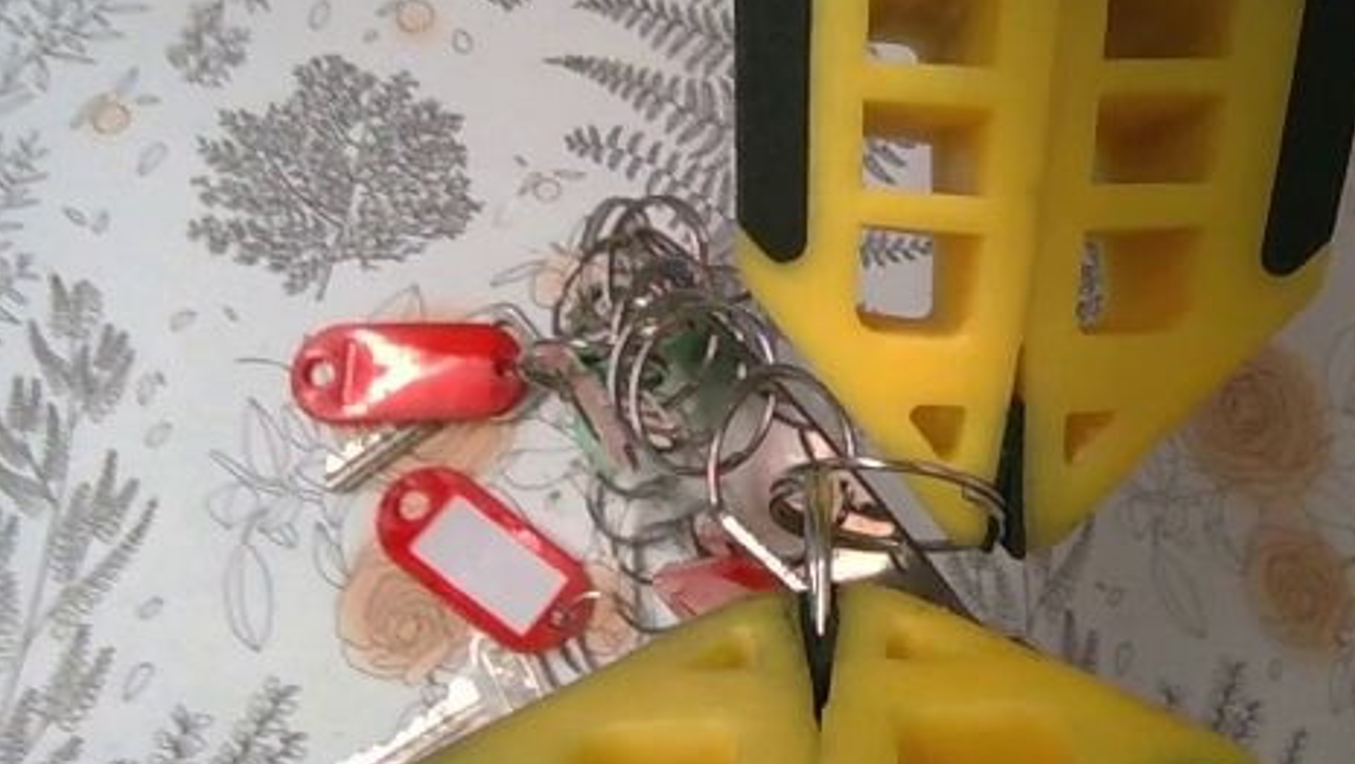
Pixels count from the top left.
Could you tell me how long the red-tagged key at column 453, row 538 is in the real world?
4.9 centimetres.
Set the gripper width for the red-tagged key at column 453, row 538: how wide is it?
2.2 centimetres.
I want to know how far the red tag at column 697, row 584 is from the red-tagged key at column 453, row 538.
5.2 centimetres.
